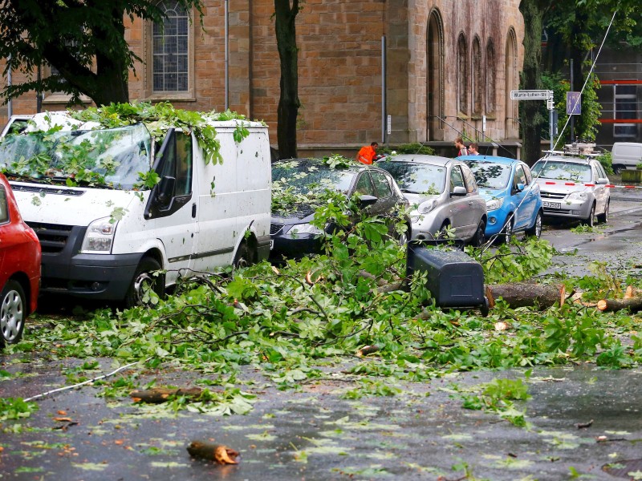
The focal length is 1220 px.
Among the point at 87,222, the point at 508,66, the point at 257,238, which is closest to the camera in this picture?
the point at 87,222

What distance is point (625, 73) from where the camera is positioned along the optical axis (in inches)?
2943

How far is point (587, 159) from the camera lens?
99.8 feet

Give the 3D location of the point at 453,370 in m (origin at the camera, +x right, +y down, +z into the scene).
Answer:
(1.00, 0.98, 9.22)

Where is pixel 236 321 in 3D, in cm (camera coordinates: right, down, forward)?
(-74, 71, 1070)

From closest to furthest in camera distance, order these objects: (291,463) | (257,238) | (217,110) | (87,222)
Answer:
(291,463) → (87,222) → (257,238) → (217,110)

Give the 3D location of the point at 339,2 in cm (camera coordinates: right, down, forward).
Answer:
(58, -735, 3778)

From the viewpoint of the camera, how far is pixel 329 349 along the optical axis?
10.0 m

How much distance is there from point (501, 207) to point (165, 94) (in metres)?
19.2

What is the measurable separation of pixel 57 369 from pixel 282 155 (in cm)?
1929

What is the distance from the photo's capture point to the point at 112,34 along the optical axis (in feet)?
70.1

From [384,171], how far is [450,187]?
2.44 meters

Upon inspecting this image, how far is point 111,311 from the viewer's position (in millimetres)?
12266

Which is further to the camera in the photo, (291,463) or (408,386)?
(408,386)

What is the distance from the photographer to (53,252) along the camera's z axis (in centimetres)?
1175

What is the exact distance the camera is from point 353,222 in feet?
53.9

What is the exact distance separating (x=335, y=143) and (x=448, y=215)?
18278 millimetres

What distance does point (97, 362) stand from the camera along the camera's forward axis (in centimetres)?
941

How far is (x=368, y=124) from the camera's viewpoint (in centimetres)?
3772

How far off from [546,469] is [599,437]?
0.86 metres

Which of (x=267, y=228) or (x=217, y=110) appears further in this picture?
(x=217, y=110)

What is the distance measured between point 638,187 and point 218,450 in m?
43.0

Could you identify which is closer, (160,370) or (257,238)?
(160,370)
